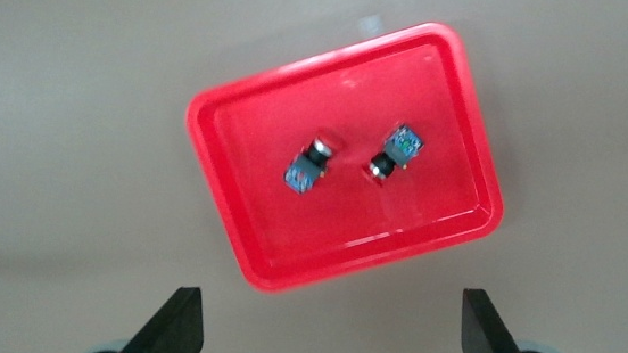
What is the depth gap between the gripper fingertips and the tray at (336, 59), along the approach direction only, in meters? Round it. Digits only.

0.35

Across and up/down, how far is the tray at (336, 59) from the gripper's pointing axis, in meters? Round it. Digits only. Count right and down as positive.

-0.02, -0.11

